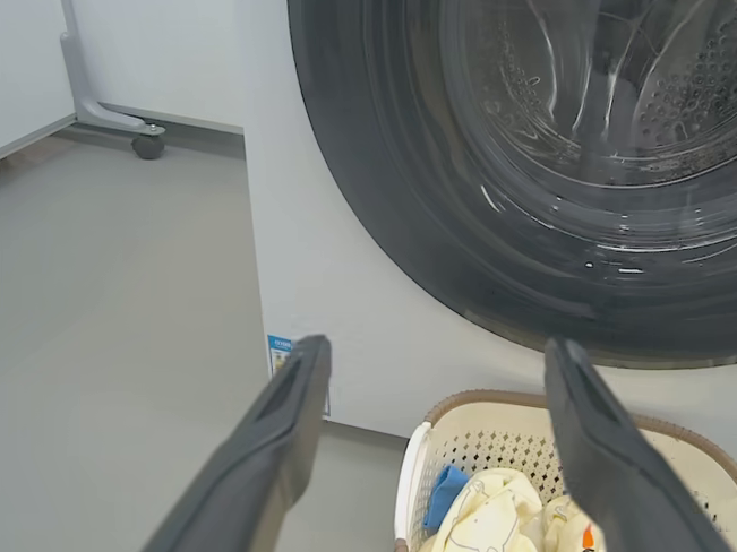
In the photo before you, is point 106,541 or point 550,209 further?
point 106,541

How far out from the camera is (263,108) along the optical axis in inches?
16.71

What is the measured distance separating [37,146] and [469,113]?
1.152 meters

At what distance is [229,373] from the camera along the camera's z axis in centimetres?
70.6

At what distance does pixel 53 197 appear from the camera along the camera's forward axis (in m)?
1.062

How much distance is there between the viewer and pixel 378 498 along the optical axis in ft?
1.860

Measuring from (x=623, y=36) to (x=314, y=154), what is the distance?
24.0cm

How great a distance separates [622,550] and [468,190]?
1.149ft

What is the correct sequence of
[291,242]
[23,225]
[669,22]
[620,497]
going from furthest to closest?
[23,225]
[291,242]
[669,22]
[620,497]

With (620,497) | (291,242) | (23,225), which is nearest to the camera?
(620,497)

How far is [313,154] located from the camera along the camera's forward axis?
434 millimetres

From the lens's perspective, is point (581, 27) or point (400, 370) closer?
point (581, 27)

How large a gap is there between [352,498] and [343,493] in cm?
1.1

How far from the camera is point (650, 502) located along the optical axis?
0.225 feet

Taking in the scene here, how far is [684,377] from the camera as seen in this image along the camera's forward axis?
0.454 metres

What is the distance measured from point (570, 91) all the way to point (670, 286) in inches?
6.42

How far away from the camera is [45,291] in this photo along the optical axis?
0.836 m

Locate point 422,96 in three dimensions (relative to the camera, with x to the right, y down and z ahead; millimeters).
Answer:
(38, -123, 380)

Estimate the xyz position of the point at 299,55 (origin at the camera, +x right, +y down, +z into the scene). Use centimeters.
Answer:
(-4.4, -14.3, 36.8)

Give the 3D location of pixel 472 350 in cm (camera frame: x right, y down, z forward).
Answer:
(9.5, 6.8, 50.1)

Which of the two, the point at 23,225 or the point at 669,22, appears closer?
the point at 669,22

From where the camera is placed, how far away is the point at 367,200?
0.412 m

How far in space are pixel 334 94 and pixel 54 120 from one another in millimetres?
952
